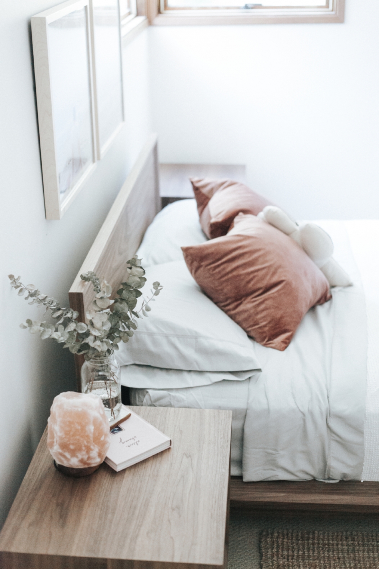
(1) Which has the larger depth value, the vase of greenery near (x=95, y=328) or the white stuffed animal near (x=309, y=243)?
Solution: The white stuffed animal
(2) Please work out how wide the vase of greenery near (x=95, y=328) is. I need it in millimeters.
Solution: 398mm
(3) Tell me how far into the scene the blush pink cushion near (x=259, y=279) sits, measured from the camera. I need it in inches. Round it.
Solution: 116in
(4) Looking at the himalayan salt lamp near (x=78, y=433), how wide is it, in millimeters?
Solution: 154mm
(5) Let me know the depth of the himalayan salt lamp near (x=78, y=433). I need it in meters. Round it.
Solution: 2.25m
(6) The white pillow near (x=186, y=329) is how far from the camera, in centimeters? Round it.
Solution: 279cm
